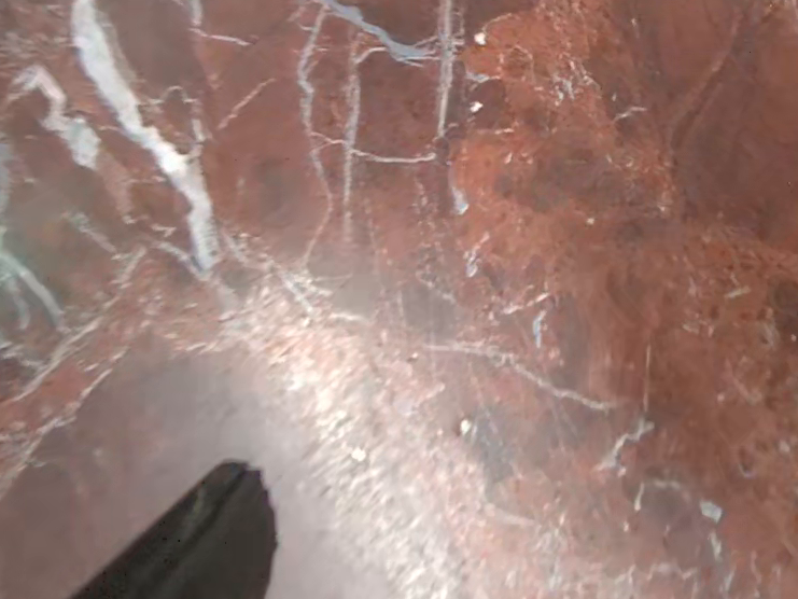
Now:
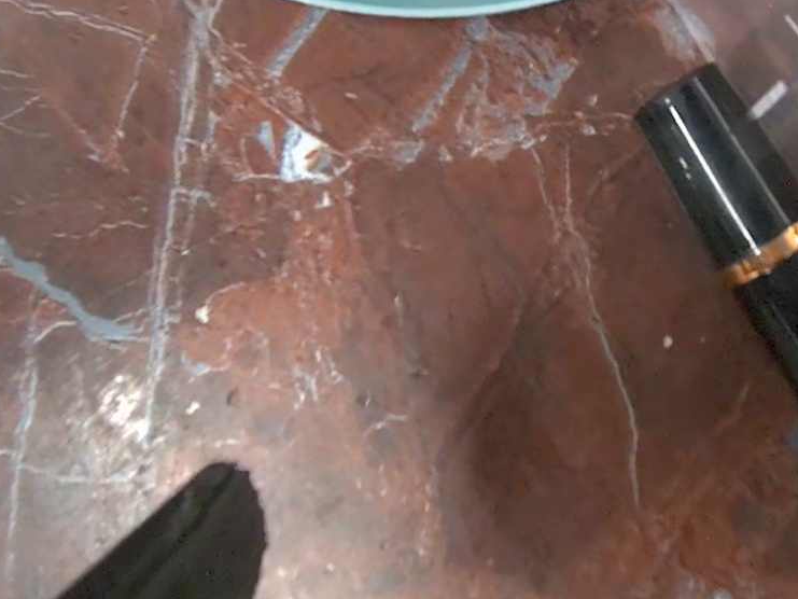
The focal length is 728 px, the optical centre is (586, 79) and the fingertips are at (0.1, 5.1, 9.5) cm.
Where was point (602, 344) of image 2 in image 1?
out of view
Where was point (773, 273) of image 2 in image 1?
out of view
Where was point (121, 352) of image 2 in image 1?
[419, 68]
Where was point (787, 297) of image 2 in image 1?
out of view
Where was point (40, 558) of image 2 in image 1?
[368, 215]
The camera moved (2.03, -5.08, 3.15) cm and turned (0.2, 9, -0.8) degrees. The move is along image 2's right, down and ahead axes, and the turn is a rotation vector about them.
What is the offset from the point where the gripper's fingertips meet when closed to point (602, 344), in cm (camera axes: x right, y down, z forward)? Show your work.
Same point in image 1: out of view, so can't triangulate
Estimated depth ~ 13.4 cm
Right of the camera ~ 0.3 cm
Down from the camera ~ 4.6 cm
Offset = (right, down, depth) - fingertips = (0.3, 4.6, 13.4) - (0.1, 5.1, 9.5) = (0.2, -0.5, 3.9) cm
Between the fingers? no
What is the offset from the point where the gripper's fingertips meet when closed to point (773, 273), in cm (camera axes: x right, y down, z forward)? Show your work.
Same point in image 1: out of view, so can't triangulate
Estimated depth ~ 11.7 cm
Right of the camera ~ 3.0 cm
Down from the camera ~ 2.9 cm
Offset = (right, down, depth) - fingertips = (3.0, 2.9, 11.7) - (0.1, 5.1, 9.5) = (2.9, -2.2, 2.2) cm
Between the fingers? no
